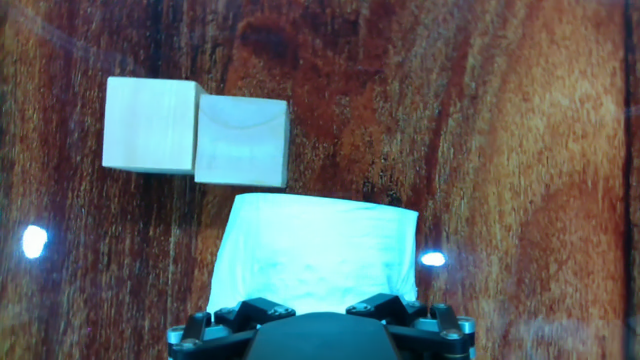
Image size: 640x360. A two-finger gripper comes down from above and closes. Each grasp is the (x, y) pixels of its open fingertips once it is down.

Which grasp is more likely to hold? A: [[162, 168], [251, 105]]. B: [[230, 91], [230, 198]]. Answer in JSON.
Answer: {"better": "B", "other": "too_narrow"}

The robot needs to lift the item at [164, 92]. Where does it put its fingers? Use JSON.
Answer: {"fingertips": [[198, 196], [210, 77]]}

